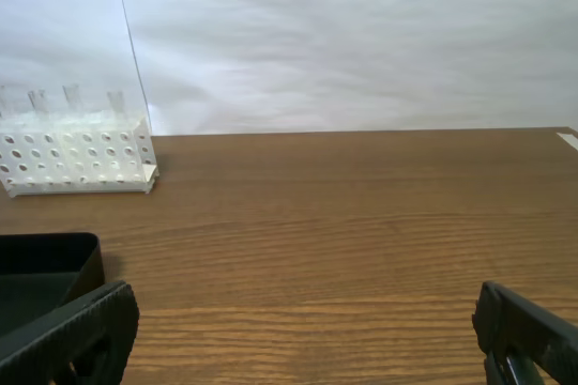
Question: how far the tray at <28, 280> from gripper fingers
Reply in plain English.
Answer: Looks like 34.6 centimetres.

Question: Determine the axial distance between the fingertips and the rack at <67, 157>. Reply in plain English.
Answer: About 29.1 centimetres, forward only.

Question: Side of the rack at <67, 157> with respect to the end effector: left or right? Reply in plain English.
Answer: From what I can see, left.

